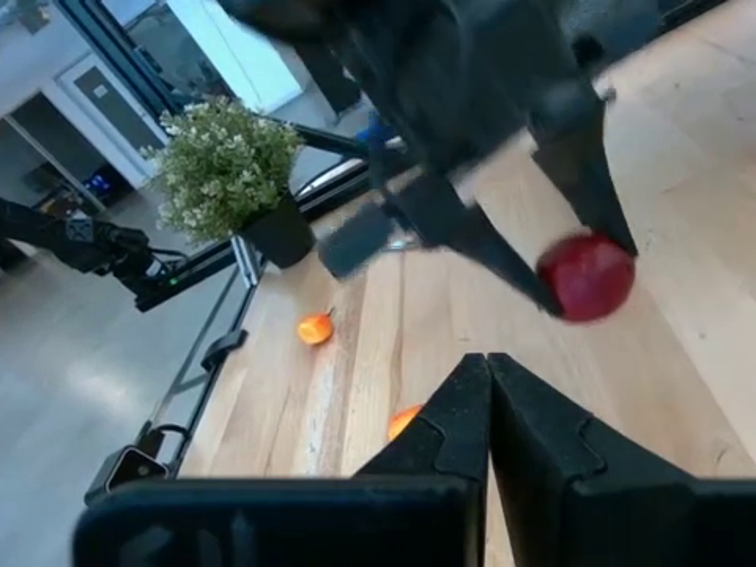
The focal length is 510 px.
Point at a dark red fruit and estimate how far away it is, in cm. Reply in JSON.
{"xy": [583, 266], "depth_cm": 23.8}
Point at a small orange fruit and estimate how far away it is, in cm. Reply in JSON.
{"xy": [314, 325], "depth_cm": 47.6}
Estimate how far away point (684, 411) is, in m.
0.259
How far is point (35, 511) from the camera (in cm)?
227.1
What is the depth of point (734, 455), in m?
0.232
